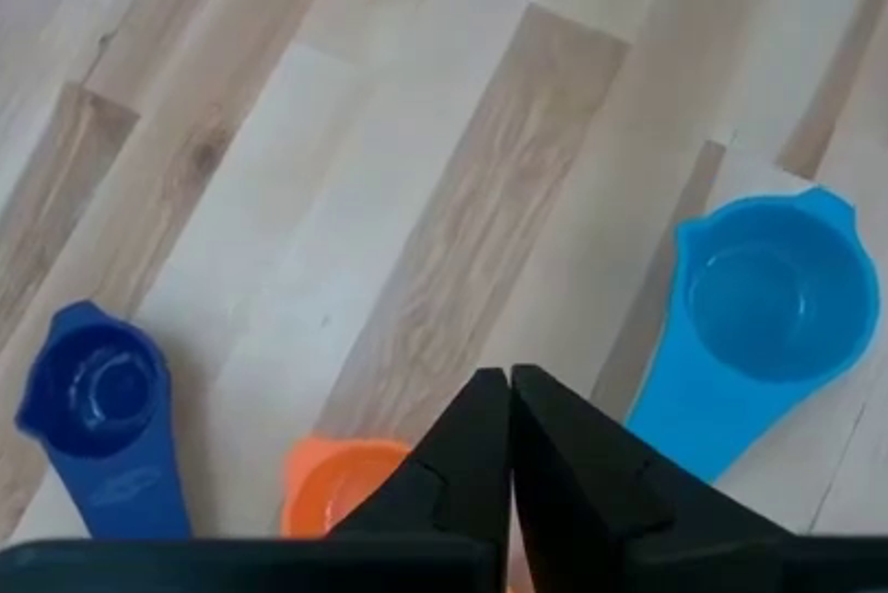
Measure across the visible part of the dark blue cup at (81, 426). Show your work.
True size ~ 5.5 cm
Edge pixels: (26, 434), (171, 414)
Size in pixels = sqrt((171 - 26)**2 + (434 - 414)**2) = 146 px
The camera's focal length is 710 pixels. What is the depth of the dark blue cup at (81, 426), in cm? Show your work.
Depth = focal length * true size / size in pixels = 710 * 5.5 / 146 = 26.7 cm
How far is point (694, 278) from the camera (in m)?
0.270
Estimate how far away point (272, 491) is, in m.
0.274
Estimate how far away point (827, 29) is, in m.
0.293
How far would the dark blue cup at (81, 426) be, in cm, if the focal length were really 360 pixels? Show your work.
Depth = focal length * true size / size in pixels = 360 * 5.5 / 146 = 13.6 cm
